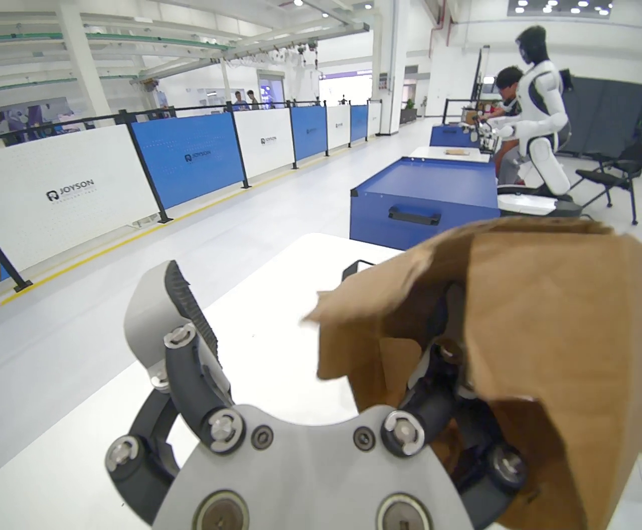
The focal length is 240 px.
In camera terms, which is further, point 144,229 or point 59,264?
point 144,229

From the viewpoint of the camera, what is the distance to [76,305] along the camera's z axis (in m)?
1.621

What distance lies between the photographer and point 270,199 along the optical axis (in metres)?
3.206

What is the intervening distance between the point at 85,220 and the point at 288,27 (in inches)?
254.85

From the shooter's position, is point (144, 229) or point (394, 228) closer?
point (394, 228)

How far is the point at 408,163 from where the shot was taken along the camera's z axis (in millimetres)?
1084

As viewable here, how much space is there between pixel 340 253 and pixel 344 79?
689.9cm

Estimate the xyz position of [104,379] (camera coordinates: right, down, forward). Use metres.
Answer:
(-1.050, 0.544, 1.147)

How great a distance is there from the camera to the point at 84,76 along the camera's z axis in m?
1.914

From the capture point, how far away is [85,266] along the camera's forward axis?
6.738 feet

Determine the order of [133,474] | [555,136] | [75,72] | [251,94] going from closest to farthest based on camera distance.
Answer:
1. [133,474]
2. [555,136]
3. [75,72]
4. [251,94]

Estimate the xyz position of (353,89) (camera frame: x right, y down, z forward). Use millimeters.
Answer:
(1023, -4488, 5765)

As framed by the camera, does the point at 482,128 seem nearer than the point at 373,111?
Yes

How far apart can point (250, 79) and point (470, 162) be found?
661.5cm

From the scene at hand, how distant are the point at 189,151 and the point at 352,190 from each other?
2897 mm

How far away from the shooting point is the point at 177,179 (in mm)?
2824

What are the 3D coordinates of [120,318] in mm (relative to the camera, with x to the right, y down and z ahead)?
(-1237, 301, 1495)

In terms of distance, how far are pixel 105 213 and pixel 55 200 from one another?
16.24 inches

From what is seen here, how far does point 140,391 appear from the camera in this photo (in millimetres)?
372

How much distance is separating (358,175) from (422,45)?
4.868 metres

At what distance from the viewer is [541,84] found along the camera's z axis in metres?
1.383

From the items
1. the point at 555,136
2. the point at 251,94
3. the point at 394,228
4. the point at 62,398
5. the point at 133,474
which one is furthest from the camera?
the point at 251,94

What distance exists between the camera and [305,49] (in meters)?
5.532
